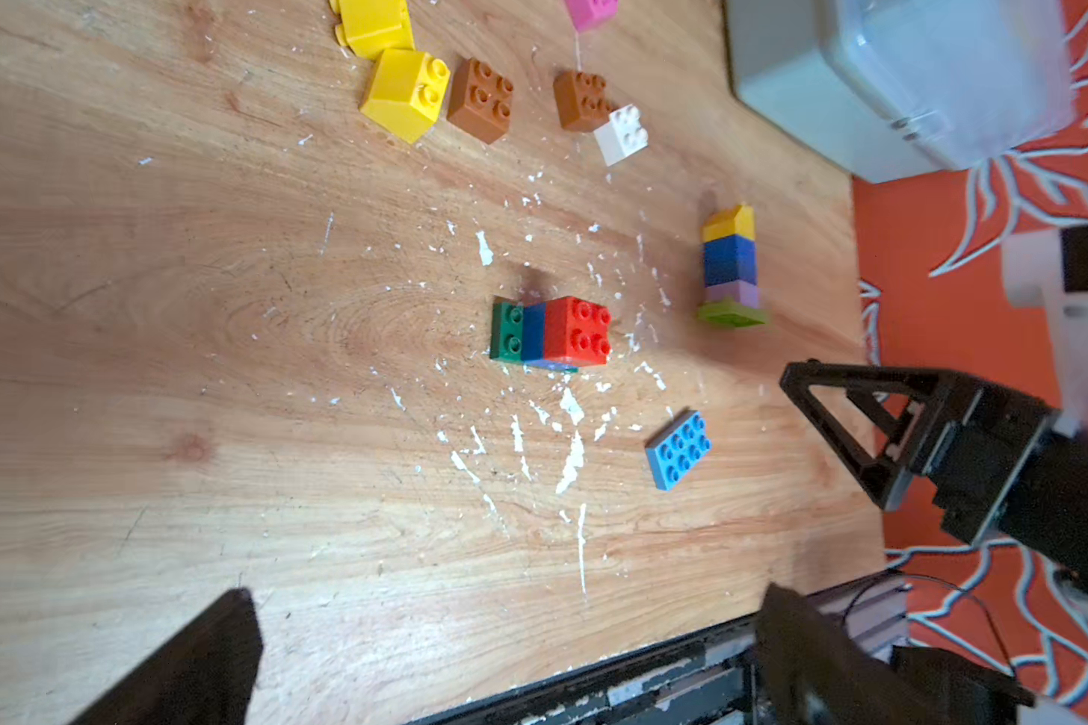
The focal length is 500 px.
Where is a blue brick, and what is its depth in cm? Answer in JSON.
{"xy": [677, 449], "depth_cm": 37.1}
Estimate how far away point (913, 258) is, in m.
0.698
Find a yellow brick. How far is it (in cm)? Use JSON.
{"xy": [403, 97], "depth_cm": 24.9}
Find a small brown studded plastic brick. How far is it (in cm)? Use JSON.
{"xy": [483, 91], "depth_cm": 28.3}
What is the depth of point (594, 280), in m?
0.356
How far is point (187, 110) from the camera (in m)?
0.213
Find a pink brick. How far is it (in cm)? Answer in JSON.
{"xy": [592, 4], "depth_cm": 36.3}
